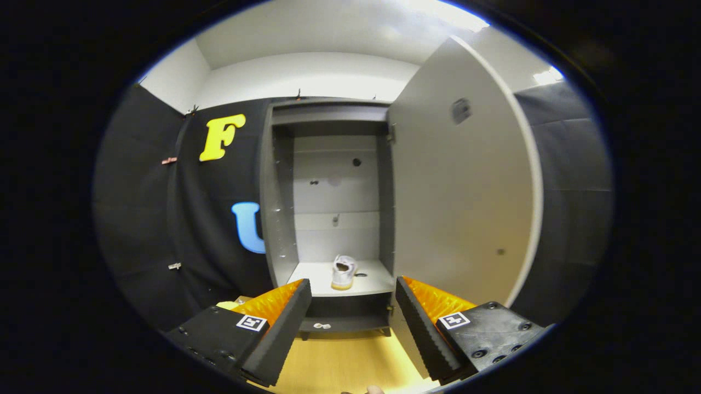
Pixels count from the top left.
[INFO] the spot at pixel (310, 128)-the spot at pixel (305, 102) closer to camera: The spot at pixel (305, 102).
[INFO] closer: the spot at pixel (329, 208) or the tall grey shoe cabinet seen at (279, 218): The tall grey shoe cabinet seen at (279, 218).
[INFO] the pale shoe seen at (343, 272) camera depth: 48.8 centimeters.
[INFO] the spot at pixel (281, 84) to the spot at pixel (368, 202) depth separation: 13.6 centimeters.
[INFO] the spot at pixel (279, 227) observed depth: 50.5 centimeters.
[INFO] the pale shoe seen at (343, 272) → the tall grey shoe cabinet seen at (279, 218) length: 26.8 centimeters.
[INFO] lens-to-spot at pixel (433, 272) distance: 28.0 centimeters.
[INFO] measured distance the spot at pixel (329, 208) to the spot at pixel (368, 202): 16.2 centimeters.
